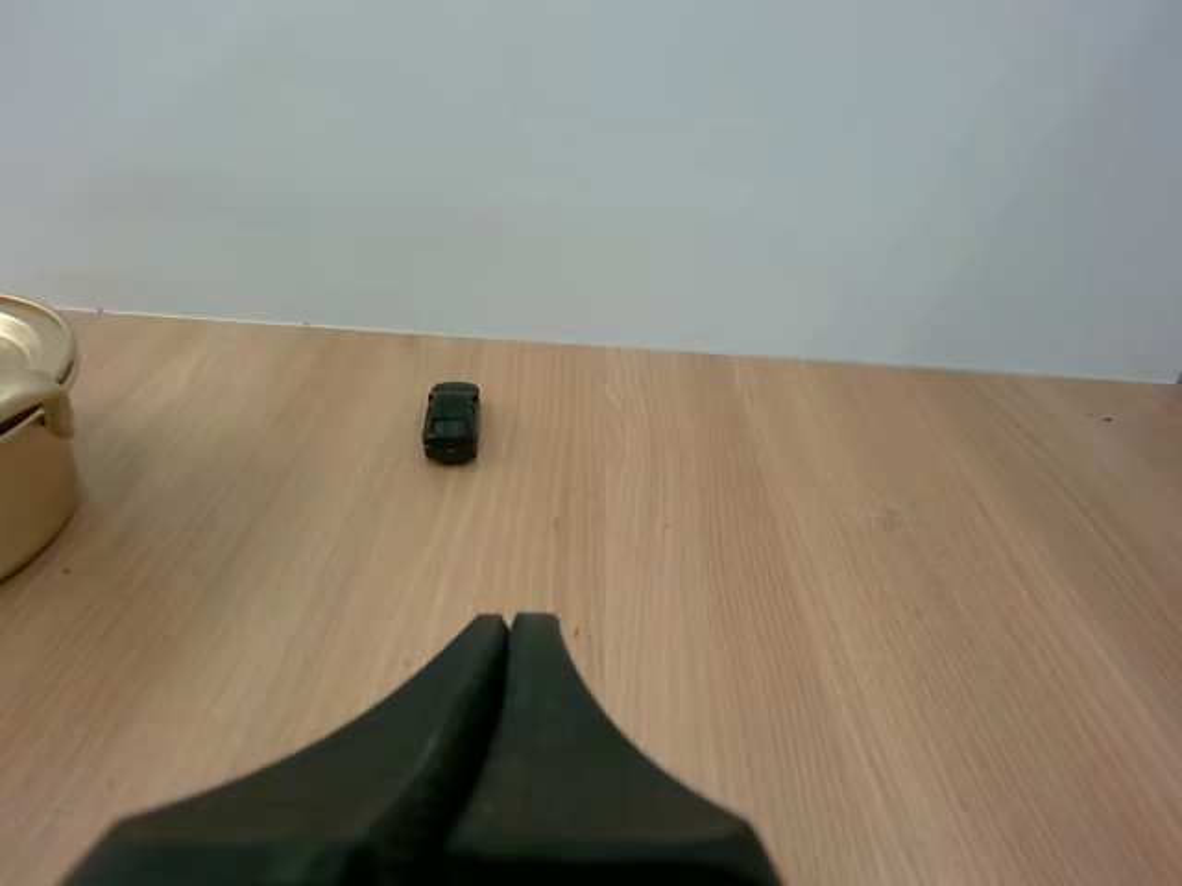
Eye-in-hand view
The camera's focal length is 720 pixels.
1. If the image were mirrored left to right before planning, on which side, left or right, would the round shiny gold metal lid @ [34, 336] appear?
right
2. From the camera's view, the small glossy black toy car @ [453, 401] is not on which side of the round shiny gold metal lid @ [34, 336]: left or right?
left
